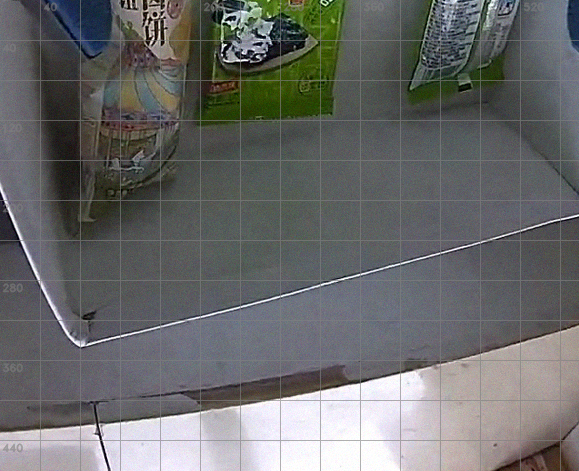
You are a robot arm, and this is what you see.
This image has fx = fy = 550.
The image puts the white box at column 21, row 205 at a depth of 180 mm.
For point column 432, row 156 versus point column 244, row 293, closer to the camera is point column 244, row 293.
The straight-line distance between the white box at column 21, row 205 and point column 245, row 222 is 117 mm.
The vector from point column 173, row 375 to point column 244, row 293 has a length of 79 mm.
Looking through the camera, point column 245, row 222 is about 270 mm away.
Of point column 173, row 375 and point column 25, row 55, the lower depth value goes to point column 25, row 55.
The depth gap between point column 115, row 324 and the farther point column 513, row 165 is 77 mm.
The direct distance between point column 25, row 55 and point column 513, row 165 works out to 267 mm.
